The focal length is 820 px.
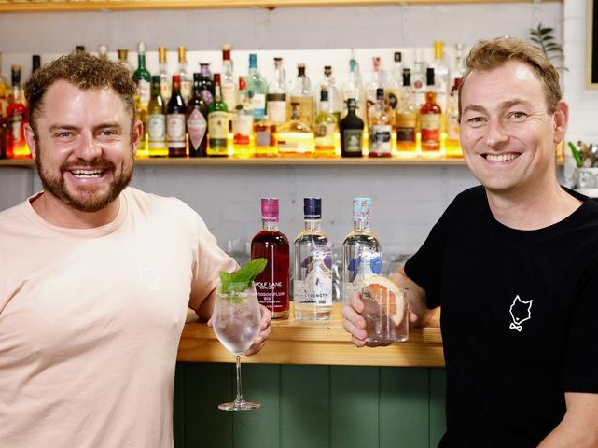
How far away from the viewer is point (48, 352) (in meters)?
1.39

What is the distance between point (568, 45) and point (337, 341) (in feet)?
7.13

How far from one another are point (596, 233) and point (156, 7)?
256 centimetres

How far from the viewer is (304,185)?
142 inches

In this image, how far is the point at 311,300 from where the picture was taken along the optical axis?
5.91 ft

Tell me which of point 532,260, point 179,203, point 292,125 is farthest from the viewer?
point 292,125

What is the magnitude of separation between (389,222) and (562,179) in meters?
0.75

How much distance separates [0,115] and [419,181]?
1835mm

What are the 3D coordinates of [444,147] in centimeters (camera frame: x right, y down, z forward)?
(60, -31, 338)

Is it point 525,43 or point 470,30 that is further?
point 470,30

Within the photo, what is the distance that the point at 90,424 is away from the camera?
55.6 inches

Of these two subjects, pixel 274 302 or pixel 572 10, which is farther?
pixel 572 10

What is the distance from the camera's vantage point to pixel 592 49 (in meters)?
3.38

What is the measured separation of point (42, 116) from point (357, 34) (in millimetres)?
2256

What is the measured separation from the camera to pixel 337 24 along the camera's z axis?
3541 mm

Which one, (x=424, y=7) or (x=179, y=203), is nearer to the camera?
(x=179, y=203)

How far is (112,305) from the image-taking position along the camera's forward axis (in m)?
1.45

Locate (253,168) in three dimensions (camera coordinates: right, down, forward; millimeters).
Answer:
(-201, -245, 3627)

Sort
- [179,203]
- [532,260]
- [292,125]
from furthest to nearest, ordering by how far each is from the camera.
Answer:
[292,125], [179,203], [532,260]

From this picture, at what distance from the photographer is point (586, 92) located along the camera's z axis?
135 inches

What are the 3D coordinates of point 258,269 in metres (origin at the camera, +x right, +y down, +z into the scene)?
(-0.07, 0.08, 1.48)

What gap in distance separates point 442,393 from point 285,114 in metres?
1.80

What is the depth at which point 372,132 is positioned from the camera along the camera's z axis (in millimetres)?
3311
